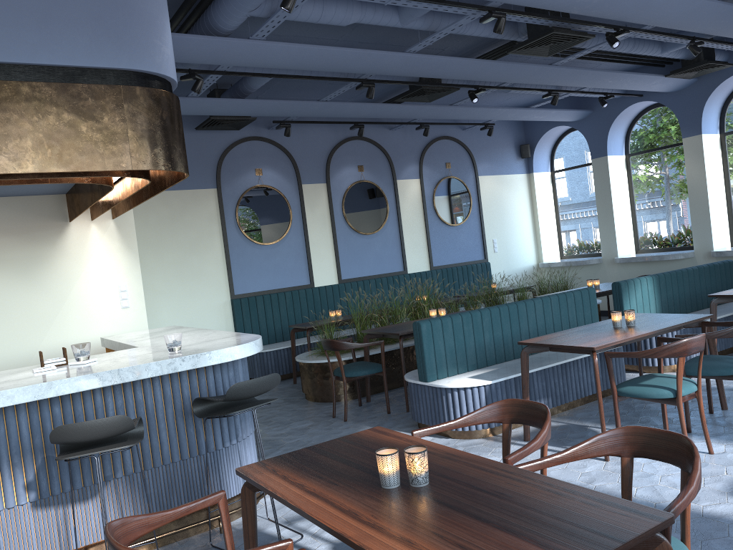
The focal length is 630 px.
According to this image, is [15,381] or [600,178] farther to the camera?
[600,178]

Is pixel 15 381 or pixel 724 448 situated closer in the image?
pixel 15 381

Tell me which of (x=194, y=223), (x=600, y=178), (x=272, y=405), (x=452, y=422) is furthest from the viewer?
(x=600, y=178)

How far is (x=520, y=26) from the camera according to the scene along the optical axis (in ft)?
21.2

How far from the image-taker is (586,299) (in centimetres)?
621

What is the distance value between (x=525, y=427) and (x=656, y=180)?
711 cm

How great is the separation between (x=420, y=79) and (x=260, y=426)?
4562 mm

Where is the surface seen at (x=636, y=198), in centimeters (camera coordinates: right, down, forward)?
(453, -129, 1068)

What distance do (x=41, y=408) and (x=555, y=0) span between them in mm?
4674

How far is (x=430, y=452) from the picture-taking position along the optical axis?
245cm

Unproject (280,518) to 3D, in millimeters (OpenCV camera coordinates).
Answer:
(-530, 1492, 3898)

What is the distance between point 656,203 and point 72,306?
28.9 ft

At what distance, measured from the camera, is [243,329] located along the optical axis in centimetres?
871

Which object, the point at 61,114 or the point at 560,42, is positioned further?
the point at 560,42

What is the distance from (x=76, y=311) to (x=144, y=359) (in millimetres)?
3047

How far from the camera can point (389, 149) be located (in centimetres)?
1023

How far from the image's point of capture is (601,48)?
7336mm

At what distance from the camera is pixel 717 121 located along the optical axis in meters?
9.34

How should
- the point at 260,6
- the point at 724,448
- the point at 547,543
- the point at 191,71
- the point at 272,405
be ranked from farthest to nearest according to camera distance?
1. the point at 272,405
2. the point at 191,71
3. the point at 260,6
4. the point at 724,448
5. the point at 547,543

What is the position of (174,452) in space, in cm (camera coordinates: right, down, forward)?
(-113, 104, 372)

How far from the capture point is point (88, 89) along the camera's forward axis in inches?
143

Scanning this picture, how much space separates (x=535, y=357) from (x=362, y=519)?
4.04 metres

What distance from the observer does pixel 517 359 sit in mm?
5683
